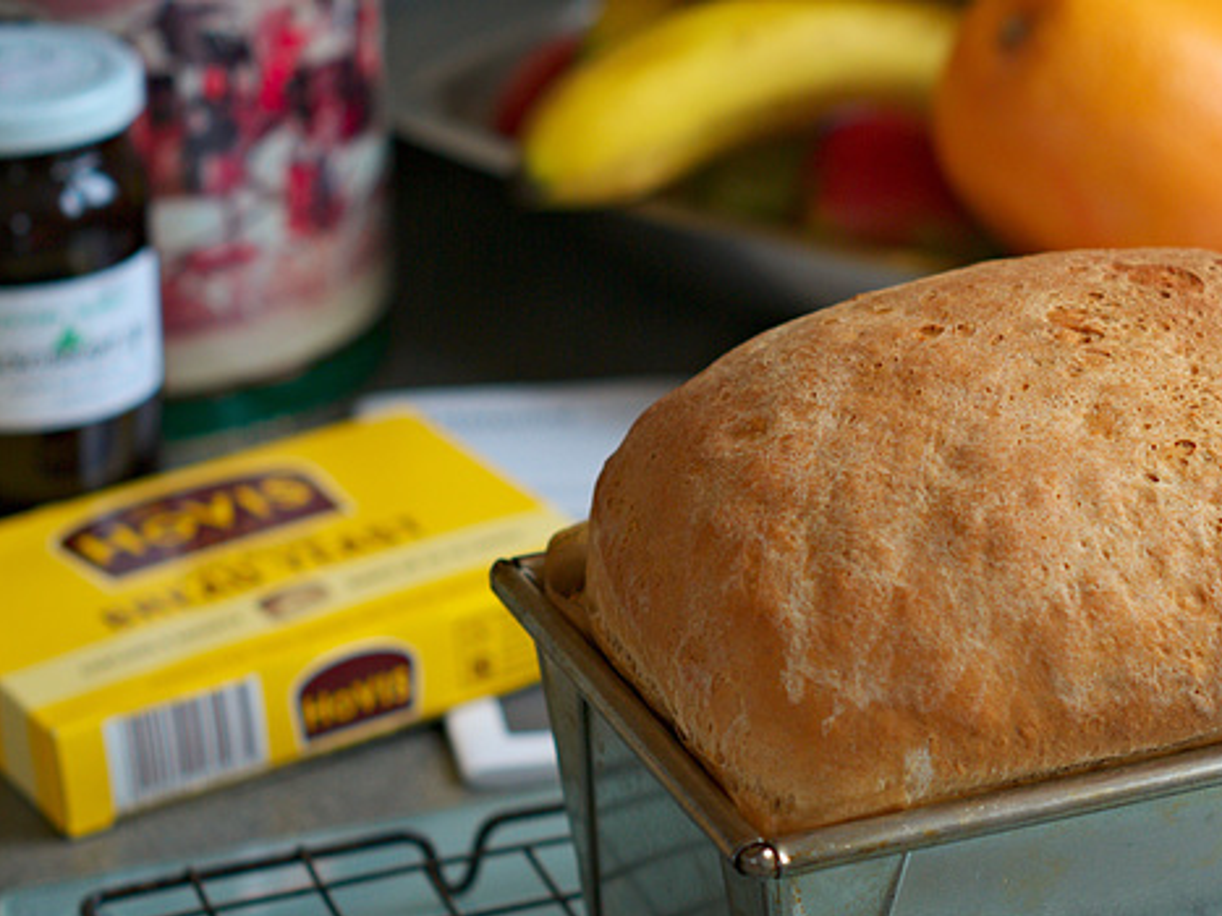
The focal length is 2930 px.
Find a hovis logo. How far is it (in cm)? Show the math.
Location: (194, 519)
Endpoints: (64, 550), (323, 488)
Span in pixels = sqrt((323 - 64)^2 + (550 - 488)^2) = 266 px
Actual span ≈ 5.2 cm
Depth = focal length * actual span / span in pixels = 2930 * 5.2 / 266 = 57.3 cm
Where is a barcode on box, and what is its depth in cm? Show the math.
Location: (184, 744)
Endpoints: (108, 775), (262, 713)
Span in pixels = sqrt((262 - 108)^2 + (775 - 713)^2) = 166 px
Actual span ≈ 3.0 cm
Depth = focal length * actual span / span in pixels = 2930 * 3.0 / 166 = 53.0 cm
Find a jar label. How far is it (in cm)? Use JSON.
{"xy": [48, 349], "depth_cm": 57.0}
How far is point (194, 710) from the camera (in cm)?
52.6
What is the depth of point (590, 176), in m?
0.67
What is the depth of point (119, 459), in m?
0.59
